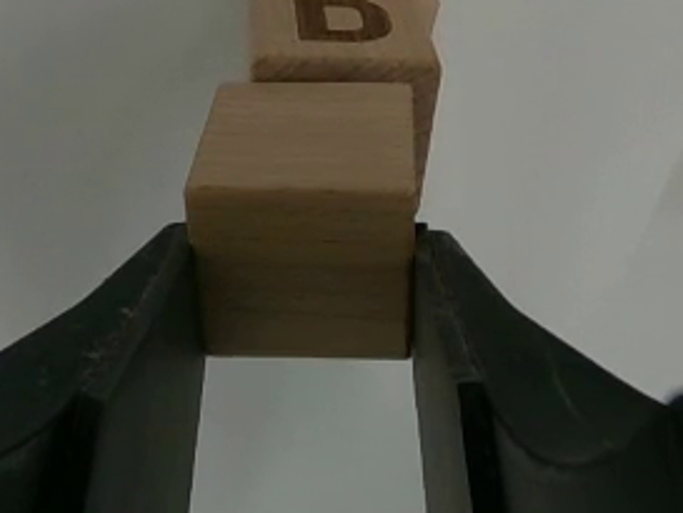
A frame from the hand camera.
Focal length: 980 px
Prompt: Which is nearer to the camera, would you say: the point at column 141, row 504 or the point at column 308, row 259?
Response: the point at column 141, row 504

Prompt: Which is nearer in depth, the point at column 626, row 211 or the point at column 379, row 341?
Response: the point at column 379, row 341

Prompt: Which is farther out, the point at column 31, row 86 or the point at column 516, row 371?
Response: the point at column 31, row 86

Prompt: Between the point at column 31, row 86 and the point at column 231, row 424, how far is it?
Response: 4.6 inches

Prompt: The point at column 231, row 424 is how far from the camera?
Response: 11.1 inches

